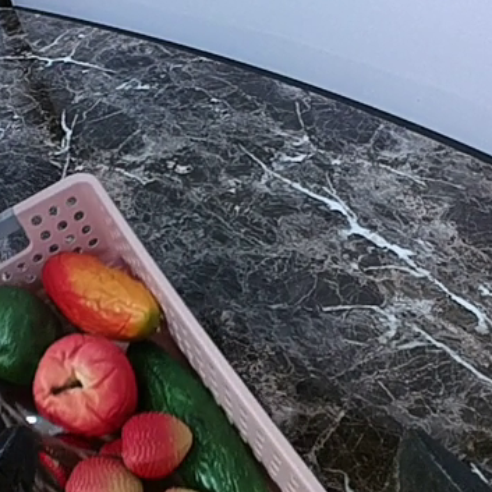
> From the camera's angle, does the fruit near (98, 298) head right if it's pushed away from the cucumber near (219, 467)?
no
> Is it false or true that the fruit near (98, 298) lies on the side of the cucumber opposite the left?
false
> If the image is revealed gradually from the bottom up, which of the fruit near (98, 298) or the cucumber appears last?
the fruit
